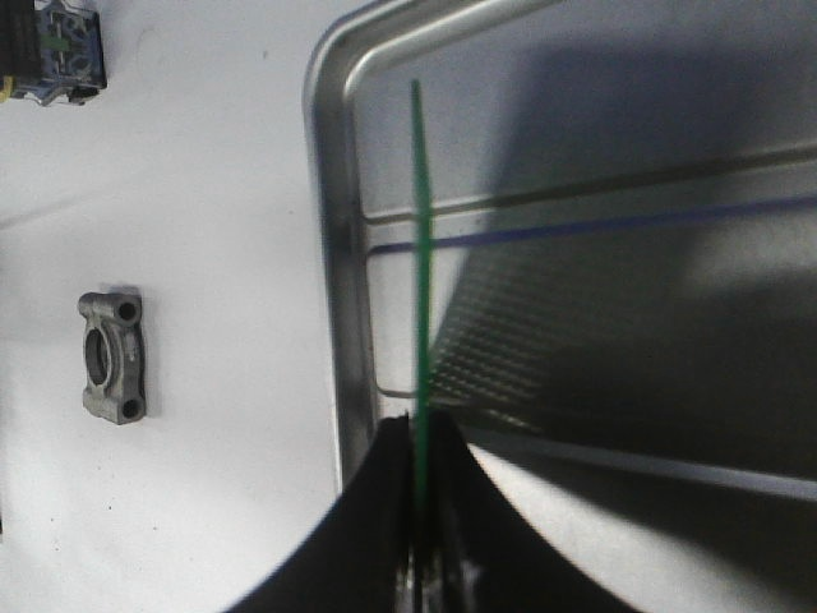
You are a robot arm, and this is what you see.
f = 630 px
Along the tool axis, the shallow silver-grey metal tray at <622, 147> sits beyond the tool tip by 2cm.
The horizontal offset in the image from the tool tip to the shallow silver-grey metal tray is 4cm to the right.
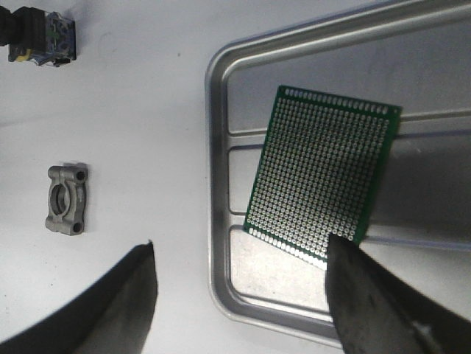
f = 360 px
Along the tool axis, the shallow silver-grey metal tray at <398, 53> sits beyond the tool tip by 7cm.
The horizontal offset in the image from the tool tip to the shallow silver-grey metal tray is 7cm to the right.
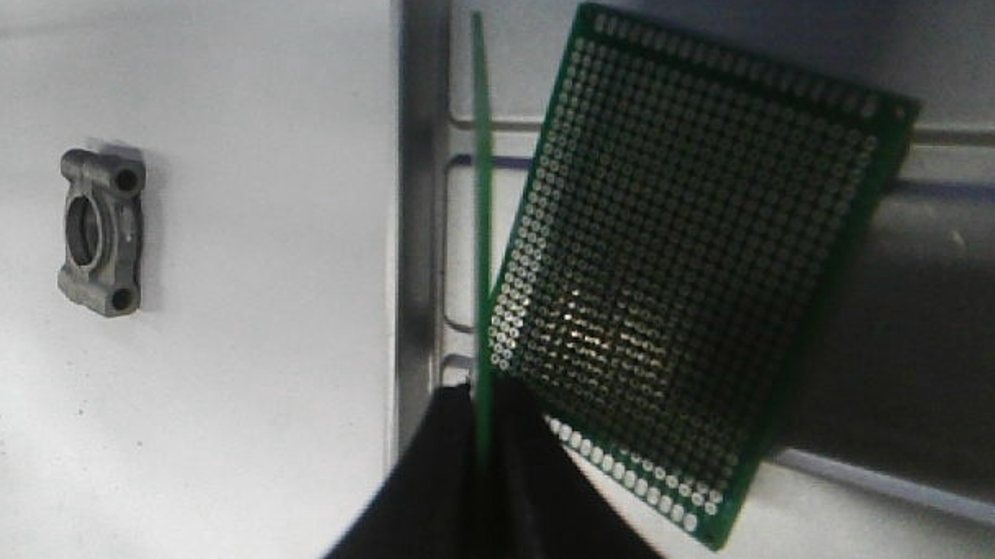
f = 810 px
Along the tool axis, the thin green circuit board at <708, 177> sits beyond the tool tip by 3cm.
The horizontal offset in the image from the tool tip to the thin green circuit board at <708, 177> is 4cm to the right.
